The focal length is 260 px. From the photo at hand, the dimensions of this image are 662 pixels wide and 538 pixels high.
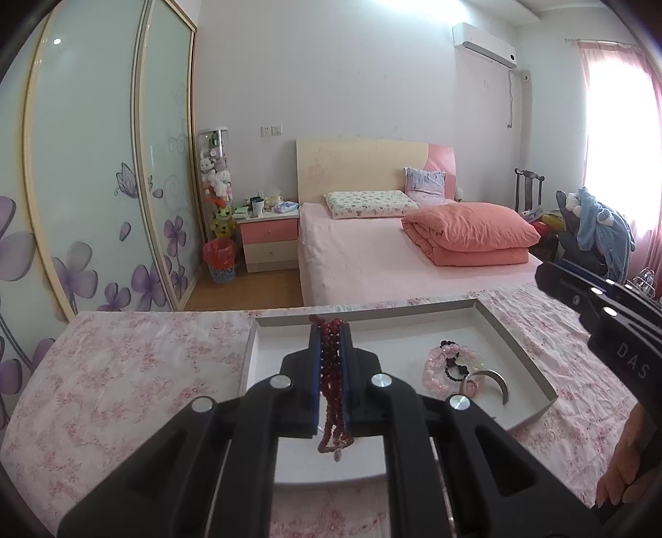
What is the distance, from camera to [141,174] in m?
1.03

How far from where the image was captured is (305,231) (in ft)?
5.28

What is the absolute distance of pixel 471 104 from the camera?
6.225 ft

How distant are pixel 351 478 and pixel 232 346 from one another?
23.1 centimetres

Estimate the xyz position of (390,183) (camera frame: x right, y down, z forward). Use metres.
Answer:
(0.527, -0.758, 2.097)

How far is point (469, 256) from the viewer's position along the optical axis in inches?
43.86

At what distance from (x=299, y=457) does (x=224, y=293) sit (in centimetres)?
170.5

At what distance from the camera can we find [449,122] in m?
1.98

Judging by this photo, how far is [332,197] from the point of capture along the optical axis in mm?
1891

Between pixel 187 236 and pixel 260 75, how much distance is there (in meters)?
1.44

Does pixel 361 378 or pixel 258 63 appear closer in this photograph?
pixel 361 378

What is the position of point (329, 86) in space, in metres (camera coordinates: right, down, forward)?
(-0.005, -1.530, 1.722)

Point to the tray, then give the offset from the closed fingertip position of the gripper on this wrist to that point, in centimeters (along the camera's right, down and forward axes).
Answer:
(521, 352), offset (24.0, 6.8, 10.8)

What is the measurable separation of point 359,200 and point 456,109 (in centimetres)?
149.1

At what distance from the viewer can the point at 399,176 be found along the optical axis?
207.7cm

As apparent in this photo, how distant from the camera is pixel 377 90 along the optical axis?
5.834 ft

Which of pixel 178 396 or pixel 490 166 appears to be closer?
pixel 178 396
